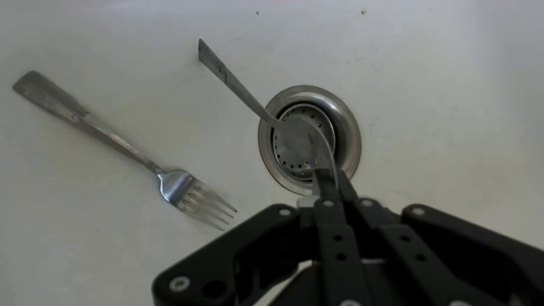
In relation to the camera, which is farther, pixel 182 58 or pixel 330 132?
pixel 330 132

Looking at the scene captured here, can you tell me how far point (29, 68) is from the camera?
0.773 ft

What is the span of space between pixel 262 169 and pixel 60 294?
0.177 metres

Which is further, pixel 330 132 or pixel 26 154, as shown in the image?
pixel 330 132

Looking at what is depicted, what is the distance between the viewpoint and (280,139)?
303 mm

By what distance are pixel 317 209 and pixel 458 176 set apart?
11.78 inches

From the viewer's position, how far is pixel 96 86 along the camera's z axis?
251 millimetres

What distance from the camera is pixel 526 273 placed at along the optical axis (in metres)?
0.090

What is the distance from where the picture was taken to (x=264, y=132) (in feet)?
0.971

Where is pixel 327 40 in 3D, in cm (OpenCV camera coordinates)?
(5.7, -12.2, 33.1)

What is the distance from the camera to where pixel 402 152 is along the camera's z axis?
0.337 meters

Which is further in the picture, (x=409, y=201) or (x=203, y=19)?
(x=409, y=201)

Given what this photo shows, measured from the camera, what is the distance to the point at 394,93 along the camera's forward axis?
347mm

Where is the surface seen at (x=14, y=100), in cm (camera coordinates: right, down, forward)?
(-19.0, -4.0, 22.9)

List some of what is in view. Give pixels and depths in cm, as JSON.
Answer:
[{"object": "drain", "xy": [349, 132], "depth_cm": 32.5}, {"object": "fork", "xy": [255, 104], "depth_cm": 29.6}, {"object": "sink", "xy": [446, 128], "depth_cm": 36.0}]

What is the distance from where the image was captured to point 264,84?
0.990 feet

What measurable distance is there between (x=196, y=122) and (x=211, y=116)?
0.014 m

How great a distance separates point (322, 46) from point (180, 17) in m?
0.144
